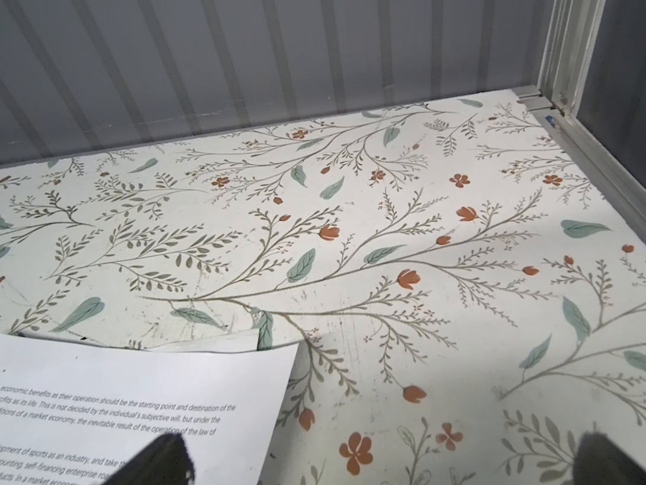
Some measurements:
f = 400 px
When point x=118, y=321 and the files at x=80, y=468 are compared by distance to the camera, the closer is the files at x=80, y=468.
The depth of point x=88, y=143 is 0.491m.
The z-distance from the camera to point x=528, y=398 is 0.194m.
